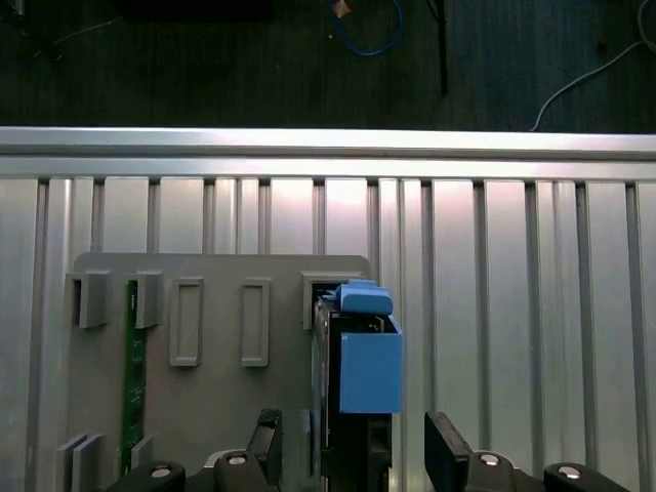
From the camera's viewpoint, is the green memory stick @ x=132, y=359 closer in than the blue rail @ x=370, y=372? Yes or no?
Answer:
No
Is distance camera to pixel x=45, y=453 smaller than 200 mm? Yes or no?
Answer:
No
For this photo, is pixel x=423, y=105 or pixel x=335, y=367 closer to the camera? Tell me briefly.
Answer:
Closer: pixel x=335, y=367
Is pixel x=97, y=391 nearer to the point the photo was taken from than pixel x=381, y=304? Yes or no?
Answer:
No
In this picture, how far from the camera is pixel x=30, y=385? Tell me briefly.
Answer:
276 mm.
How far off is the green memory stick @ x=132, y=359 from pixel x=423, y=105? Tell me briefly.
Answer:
About 1074 mm, straight-line.
